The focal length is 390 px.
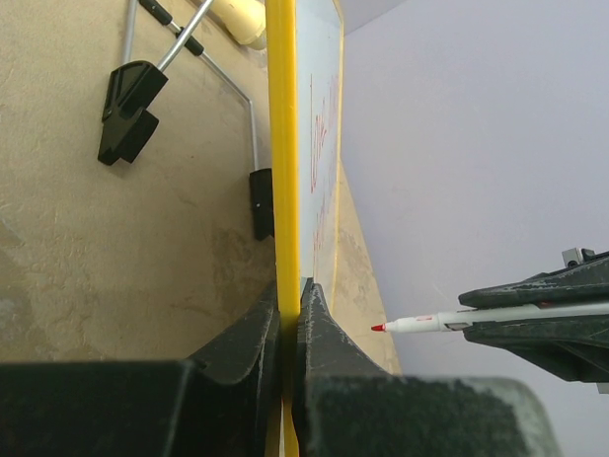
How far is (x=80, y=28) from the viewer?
24.9 centimetres

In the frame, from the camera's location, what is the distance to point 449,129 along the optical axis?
2.102 feet

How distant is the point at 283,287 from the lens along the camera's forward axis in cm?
10.7

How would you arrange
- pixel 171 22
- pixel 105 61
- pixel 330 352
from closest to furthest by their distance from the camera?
pixel 330 352
pixel 105 61
pixel 171 22

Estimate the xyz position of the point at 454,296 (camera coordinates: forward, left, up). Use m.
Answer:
(0.611, -0.242, -0.110)

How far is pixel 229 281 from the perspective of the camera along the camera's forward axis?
0.295m

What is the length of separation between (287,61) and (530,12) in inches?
27.28

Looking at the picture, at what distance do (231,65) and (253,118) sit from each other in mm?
64

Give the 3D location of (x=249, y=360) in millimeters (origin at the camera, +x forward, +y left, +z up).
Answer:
(82, 12, -28)

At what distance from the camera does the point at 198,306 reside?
25.7 centimetres

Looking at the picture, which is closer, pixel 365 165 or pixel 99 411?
pixel 99 411

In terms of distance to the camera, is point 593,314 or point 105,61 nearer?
point 593,314

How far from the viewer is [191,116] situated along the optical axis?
325mm

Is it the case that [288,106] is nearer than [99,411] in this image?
No

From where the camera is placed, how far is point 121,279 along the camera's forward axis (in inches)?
8.37

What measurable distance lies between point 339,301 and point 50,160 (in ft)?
1.130

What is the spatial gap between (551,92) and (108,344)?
2.189 feet

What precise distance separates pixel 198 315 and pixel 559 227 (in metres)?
0.540

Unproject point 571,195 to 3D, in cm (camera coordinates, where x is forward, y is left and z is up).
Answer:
(55.1, -39.3, 4.8)

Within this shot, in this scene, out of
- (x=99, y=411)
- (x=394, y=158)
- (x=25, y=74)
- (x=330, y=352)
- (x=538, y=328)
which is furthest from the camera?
(x=394, y=158)

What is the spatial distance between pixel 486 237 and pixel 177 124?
49.6cm

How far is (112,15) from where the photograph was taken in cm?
27.9

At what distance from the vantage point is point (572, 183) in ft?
1.810
